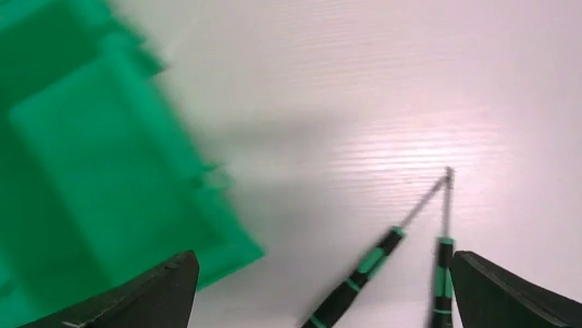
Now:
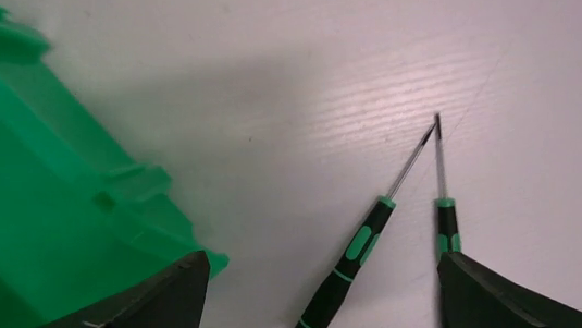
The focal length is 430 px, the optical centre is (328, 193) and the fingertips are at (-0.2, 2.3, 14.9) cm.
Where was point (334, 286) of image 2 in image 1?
[344, 293]
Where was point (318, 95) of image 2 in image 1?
[357, 138]
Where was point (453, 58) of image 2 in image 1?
[470, 127]
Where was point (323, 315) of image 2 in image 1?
[331, 315]
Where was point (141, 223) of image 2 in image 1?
[216, 204]
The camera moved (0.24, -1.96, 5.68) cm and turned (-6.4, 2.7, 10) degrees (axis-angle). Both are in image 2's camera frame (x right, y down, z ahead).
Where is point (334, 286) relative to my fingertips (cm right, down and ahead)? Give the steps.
Same point in image 1: (344, 293)
Lens distortion: small
With the camera's turn undone = (344, 293) rotated by (6.4, -2.7, -10) degrees = (336, 241)
Parallax in y = 241 - 286 = -45 px
Pixels from centre = 241 - 193 = 48 px
Depth = (focal length * move down - pixels from centre * move ahead) / parallax = (430 * (-1.96) - 48 * 5.68) / (-45) = (-842.8 - 272.64) / (-45) = -1115.44 / (-45) = 24.8 cm
Right of the camera = (x - centre x) * depth / focal length = (334 - 328) * 24.8 / 430 = 0.3 cm
Down from the camera = (y - centre y) * depth / focal length = (286 - 193) * 24.8 / 430 = 5.4 cm
Offset = (right, down, depth) - fingertips = (0.3, 5.4, 24.8) - (-0.2, 2.3, 14.9) = (0.5, 3.1, 9.9) cm
Would the fingertips close on that exact spot? no
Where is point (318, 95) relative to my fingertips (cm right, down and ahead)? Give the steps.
Same point in image 1: (357, 138)
Lens distortion: small
With the camera's turn undone = (357, 138) rotated by (6.4, -2.7, -10) degrees = (323, 86)
Parallax in y = 86 - 95 = -9 px, too small to triangulate
Depth ~ 23.6 cm
Right of the camera = (x - centre x) * depth / focal length = (318 - 328) * 23.6 / 430 = -0.5 cm
Down from the camera = (y - centre y) * depth / focal length = (95 - 193) * 23.6 / 430 = -5.4 cm
Offset = (right, down, depth) - fingertips = (-0.5, -5.4, 23.6) - (-0.2, 2.3, 14.9) = (-0.3, -7.7, 8.7) cm
Would the fingertips close on that exact spot? no
